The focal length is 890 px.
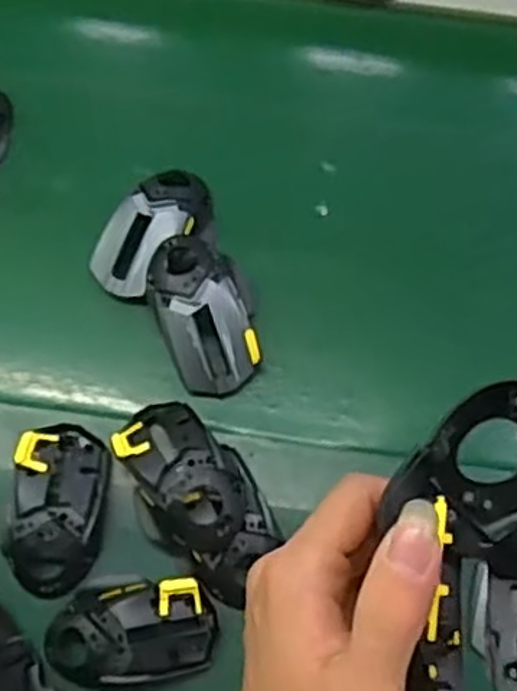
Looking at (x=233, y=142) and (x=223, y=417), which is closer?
(x=223, y=417)

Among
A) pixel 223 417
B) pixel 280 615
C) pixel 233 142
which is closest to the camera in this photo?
pixel 280 615

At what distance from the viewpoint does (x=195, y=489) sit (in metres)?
0.616

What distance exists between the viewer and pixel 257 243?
0.722 meters

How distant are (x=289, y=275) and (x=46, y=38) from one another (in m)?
0.288

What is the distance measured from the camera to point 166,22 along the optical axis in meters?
0.771

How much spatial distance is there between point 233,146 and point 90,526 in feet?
1.067

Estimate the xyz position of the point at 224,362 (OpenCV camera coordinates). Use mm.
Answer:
(-25, 13, 659)

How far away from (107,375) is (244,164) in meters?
0.202

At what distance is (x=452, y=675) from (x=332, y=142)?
52.1 centimetres

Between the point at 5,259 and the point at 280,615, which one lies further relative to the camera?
the point at 5,259

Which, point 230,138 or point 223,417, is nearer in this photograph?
point 223,417

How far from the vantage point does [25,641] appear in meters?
0.612

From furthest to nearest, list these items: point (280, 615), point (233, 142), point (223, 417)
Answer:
point (233, 142) → point (223, 417) → point (280, 615)

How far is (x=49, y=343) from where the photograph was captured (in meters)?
0.709

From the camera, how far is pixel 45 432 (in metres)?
0.641

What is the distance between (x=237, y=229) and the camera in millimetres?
725

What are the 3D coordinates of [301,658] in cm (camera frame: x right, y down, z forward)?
(1.4, 10.0, 27.9)

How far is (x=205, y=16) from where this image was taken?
0.769m

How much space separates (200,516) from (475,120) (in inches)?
15.74

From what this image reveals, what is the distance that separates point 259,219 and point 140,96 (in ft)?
0.471

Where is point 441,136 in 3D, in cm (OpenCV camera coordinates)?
(15.0, -17.0, 74.7)

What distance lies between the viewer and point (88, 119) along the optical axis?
75.1 cm
